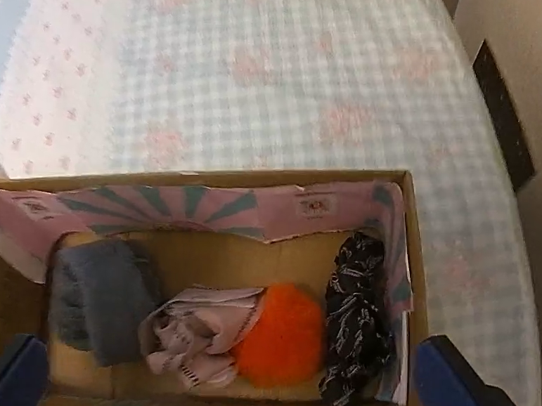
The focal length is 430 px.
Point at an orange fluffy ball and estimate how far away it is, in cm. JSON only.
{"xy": [283, 334], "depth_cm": 27.0}
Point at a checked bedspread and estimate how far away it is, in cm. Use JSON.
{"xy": [262, 53], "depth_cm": 41.5}
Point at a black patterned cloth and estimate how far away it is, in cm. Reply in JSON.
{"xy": [353, 320], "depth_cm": 27.2}
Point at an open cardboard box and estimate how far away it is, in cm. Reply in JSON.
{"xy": [2, 299], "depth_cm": 31.1}
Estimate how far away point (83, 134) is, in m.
0.426
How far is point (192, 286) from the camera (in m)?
0.345
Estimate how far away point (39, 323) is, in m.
0.347
